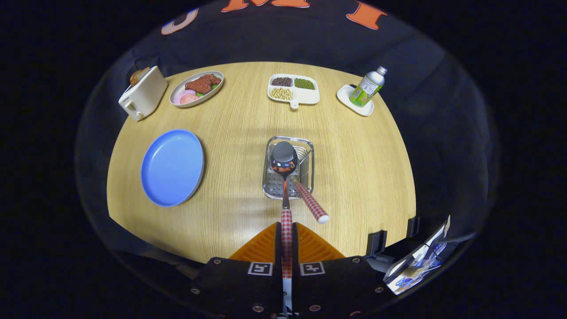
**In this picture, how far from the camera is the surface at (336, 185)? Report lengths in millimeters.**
303 millimeters.

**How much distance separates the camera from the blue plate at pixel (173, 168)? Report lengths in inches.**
10.7 inches.

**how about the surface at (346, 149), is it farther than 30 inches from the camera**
No.

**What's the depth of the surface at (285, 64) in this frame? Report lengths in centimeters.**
47.0 centimeters.

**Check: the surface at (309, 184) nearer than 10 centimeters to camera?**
No.

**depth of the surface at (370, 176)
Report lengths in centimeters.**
31.8 centimeters.

